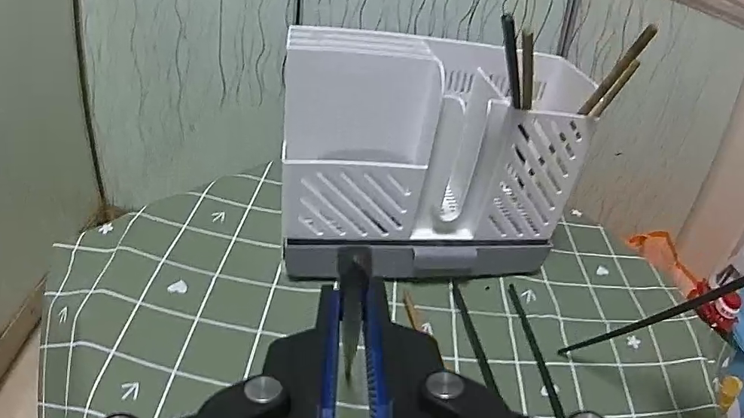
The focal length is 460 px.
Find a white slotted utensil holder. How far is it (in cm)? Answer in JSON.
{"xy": [411, 154], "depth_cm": 33.1}
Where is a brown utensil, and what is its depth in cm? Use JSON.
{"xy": [637, 52], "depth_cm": 24.9}
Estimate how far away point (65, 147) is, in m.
0.810
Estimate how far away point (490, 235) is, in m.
0.372
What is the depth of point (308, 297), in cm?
35.5
